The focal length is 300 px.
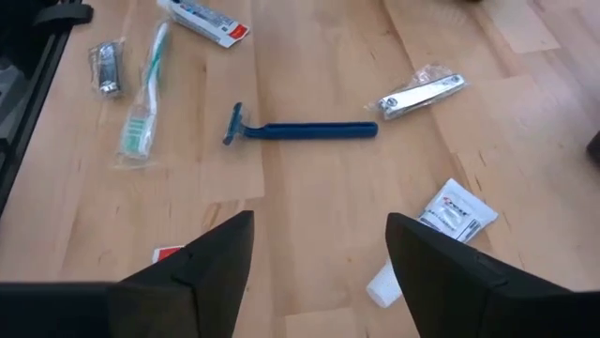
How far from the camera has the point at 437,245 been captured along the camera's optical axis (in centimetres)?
7.6

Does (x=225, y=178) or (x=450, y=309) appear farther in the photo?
(x=225, y=178)

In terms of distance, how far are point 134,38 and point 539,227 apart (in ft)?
1.25

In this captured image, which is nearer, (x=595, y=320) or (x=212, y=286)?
(x=595, y=320)

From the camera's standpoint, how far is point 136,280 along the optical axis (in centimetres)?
6.1

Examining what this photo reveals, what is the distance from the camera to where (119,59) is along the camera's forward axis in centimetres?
28.8

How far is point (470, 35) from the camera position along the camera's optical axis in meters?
0.28

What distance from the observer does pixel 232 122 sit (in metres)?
0.24

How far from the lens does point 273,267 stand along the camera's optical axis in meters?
0.19

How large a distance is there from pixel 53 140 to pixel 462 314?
0.31 meters

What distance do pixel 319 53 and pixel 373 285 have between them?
0.679 feet

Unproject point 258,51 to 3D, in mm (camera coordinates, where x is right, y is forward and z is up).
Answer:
(-37, 288, 113)

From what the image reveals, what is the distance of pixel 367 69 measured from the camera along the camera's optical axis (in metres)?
0.27

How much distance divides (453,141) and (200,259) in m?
0.21

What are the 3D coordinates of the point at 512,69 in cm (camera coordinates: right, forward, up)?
(18.5, 25.8, 8.7)

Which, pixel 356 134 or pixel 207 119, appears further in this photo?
pixel 207 119

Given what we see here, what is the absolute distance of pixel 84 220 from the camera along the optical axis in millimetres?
215
